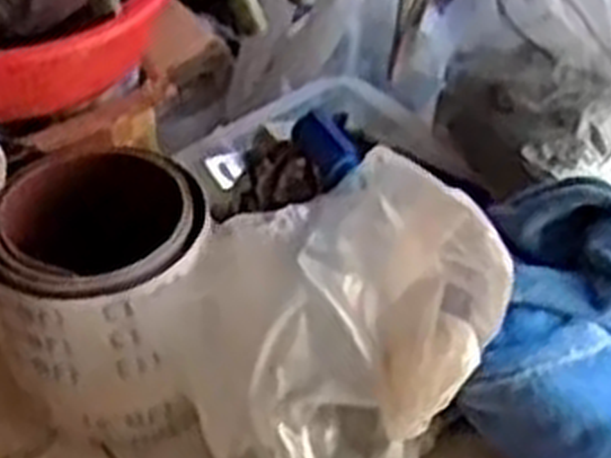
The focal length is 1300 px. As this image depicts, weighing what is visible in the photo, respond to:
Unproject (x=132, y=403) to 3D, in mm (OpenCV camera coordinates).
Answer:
(-79, 80, 593)

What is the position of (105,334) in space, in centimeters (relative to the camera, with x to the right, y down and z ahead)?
(-8.6, 4.6, 56.0)

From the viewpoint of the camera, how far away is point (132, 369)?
0.576 metres

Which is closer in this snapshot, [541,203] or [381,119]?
[541,203]

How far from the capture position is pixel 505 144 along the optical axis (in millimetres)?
628

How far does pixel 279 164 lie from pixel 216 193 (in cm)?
3.6

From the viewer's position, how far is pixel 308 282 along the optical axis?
0.516 m

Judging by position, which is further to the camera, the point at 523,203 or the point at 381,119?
the point at 381,119

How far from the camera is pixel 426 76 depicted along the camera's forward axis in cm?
75.1

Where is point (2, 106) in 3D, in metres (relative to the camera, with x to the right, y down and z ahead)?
(-0.147, -0.059, 0.640)

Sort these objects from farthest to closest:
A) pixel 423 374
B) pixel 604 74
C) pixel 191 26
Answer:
pixel 191 26 > pixel 604 74 > pixel 423 374

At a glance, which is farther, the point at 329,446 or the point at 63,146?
the point at 63,146

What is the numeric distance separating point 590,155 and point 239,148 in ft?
0.615

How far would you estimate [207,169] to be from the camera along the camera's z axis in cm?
68.1

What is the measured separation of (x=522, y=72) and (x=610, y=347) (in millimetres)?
153

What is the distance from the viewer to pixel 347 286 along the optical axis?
1.719 ft

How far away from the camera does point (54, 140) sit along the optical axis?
622 millimetres

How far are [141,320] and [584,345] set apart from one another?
0.621ft

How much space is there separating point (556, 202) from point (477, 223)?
70 millimetres

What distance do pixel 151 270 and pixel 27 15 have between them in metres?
0.144

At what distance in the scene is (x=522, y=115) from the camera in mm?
622

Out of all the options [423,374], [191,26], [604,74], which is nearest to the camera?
[423,374]

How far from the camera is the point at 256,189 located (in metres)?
0.685
